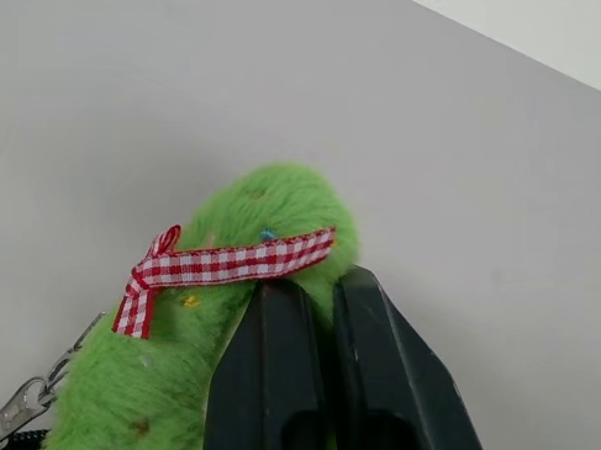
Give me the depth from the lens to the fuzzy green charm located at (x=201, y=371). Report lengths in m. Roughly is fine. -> around 0.09 m
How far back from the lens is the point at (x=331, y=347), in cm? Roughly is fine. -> around 8 cm
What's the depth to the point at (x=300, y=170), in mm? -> around 101 mm
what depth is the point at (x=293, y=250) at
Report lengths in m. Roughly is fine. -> around 0.09 m
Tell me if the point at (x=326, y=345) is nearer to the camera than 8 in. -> yep
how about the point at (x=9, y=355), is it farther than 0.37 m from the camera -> nope
